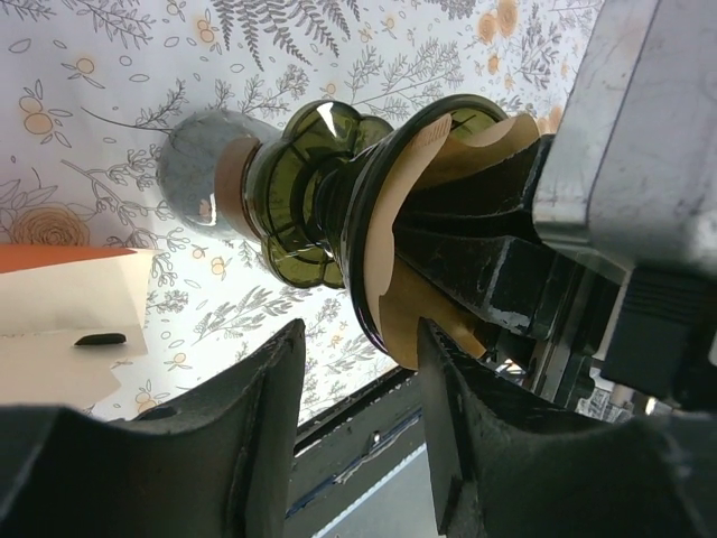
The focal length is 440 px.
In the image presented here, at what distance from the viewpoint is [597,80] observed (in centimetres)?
6.3

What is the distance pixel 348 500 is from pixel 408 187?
470 millimetres

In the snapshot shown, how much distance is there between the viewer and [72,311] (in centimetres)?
27.5

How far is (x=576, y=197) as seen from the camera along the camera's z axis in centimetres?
6.2

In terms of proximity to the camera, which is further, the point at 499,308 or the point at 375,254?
the point at 375,254

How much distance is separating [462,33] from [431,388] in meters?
0.446

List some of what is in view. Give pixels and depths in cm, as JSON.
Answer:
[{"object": "dark smoky-green translucent dripper", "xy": [317, 186], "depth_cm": 20.5}]

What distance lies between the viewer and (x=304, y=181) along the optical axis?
20.6cm

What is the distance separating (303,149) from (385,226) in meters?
0.088

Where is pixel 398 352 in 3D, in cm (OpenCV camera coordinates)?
(1.2, 2.9, 15.7)

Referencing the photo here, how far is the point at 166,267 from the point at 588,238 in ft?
0.990

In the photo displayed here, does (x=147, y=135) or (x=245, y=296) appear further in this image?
(x=245, y=296)

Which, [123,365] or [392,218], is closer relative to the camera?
[392,218]

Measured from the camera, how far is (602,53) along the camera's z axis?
0.210 ft

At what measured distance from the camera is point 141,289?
11.81 inches

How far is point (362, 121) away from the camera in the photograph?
0.209 meters

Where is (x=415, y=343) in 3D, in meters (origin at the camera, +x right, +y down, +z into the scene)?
(0.018, 0.027, 0.161)

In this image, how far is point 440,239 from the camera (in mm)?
149
